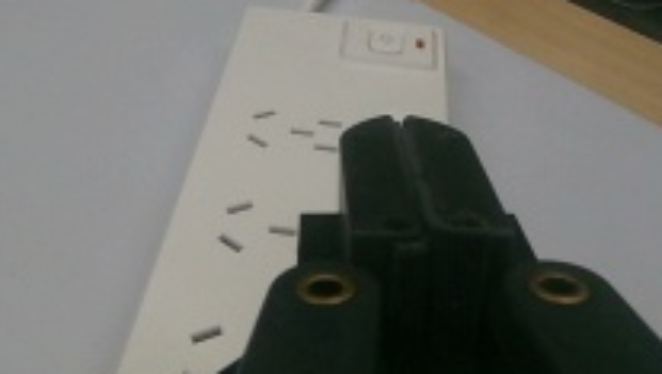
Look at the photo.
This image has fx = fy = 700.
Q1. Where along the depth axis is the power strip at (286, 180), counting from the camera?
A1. 22.1 cm

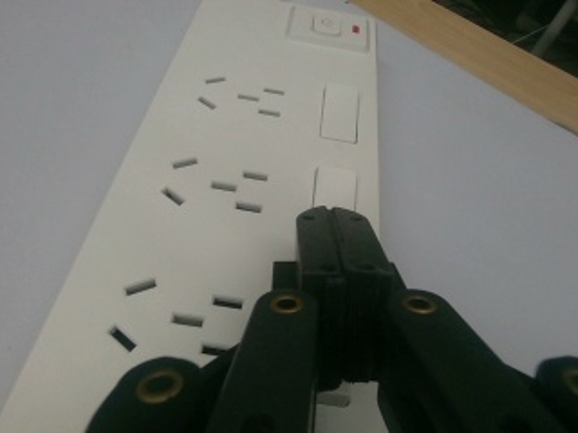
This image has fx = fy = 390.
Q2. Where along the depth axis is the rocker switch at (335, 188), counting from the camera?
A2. 13.0 cm

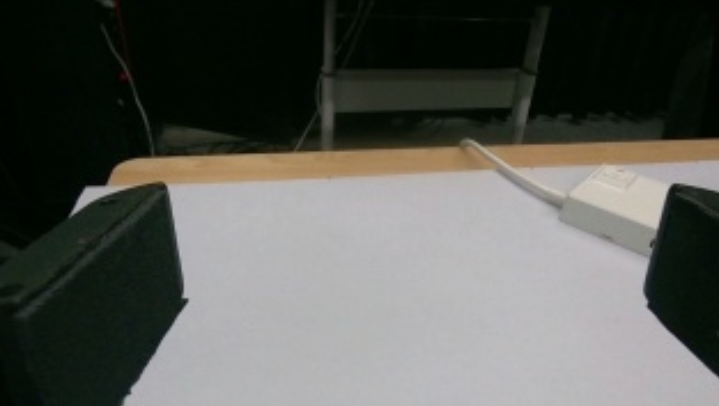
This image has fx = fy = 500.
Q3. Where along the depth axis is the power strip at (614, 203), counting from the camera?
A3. 38.8 cm

